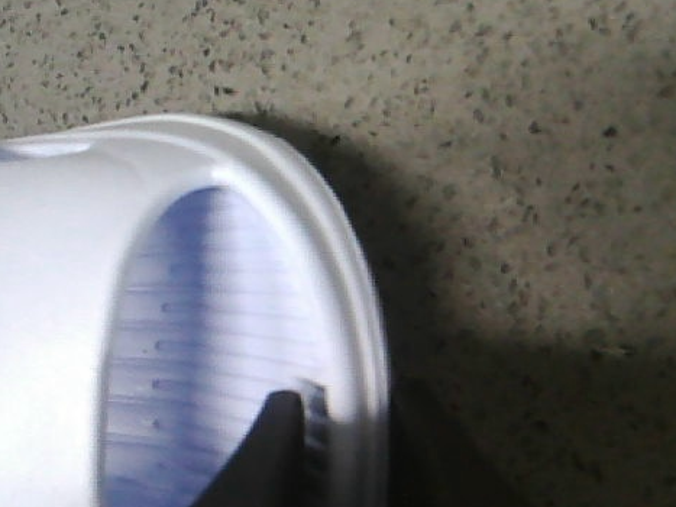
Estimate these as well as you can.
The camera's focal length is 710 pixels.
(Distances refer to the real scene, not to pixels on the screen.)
Q1. Between point (536, 403) and point (119, 215), how far is it?
A1. Approx. 0.088 m.

Q2. What's the distance to point (637, 131) from the camera position?
A2. Approx. 0.133 m.

Q3. Could you work out the distance between point (90, 9) and point (582, 307)?
A3. Approx. 0.157 m.

Q4. Report the depth value at point (281, 445).
A4. Approx. 0.093 m.

Q5. what depth is point (582, 307) at
A5. Approx. 0.135 m.

